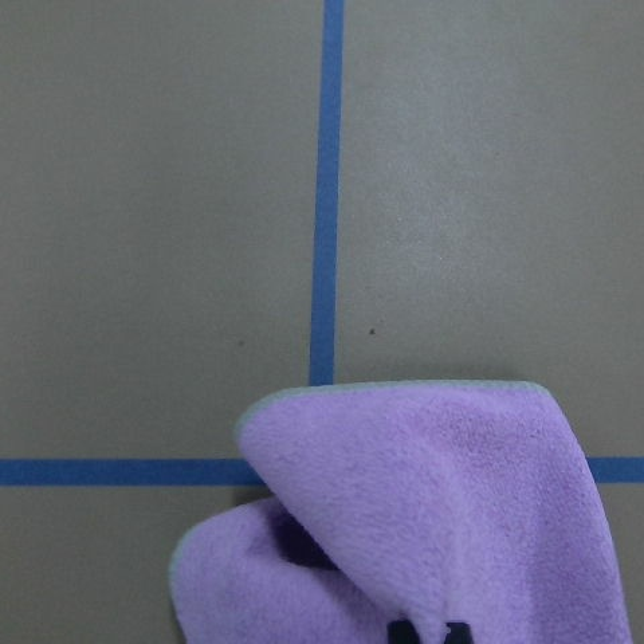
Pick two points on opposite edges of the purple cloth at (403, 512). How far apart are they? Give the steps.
True size ≈ 13.0 cm
Edge pixels: (226, 512), (603, 512)
Size in pixels = 603 - 226 = 377 px
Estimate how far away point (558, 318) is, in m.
0.264
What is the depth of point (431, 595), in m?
0.164
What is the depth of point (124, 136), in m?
0.283
